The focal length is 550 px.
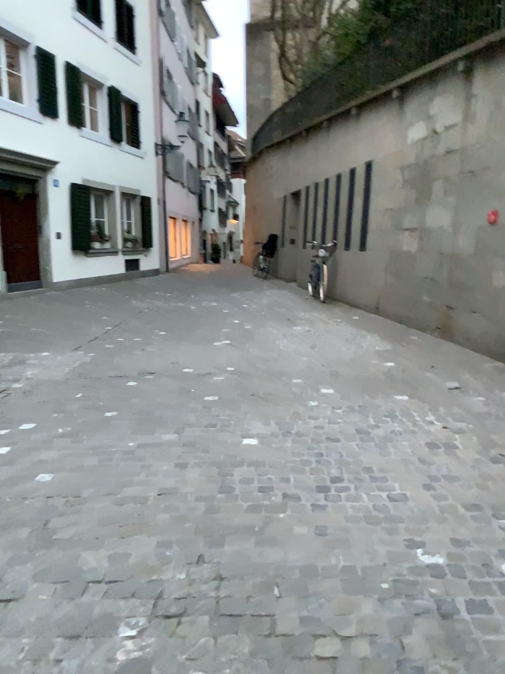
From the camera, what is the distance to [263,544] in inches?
90.4

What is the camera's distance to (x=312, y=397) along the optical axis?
13.9ft

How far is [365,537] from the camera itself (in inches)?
91.5

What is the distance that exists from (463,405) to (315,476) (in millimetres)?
1506

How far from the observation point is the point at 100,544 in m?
2.35

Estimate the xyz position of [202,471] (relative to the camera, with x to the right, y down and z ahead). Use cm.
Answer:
(-27, 78, 304)

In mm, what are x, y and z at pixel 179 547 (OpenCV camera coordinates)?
(-302, 907, 2305)

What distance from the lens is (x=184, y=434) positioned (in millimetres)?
3592

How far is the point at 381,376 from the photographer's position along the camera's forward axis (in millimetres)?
4672

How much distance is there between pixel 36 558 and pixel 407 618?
1.47 metres

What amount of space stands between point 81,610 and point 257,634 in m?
0.64

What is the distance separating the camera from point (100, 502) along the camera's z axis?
2.72 metres

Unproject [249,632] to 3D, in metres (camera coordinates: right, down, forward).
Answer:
(-0.01, 0.99, 1.81)

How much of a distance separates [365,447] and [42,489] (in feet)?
5.96

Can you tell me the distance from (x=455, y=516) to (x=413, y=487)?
1.01 ft

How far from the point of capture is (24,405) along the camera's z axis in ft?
14.2

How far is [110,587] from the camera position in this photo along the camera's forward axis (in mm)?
2066

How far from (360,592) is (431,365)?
322 centimetres
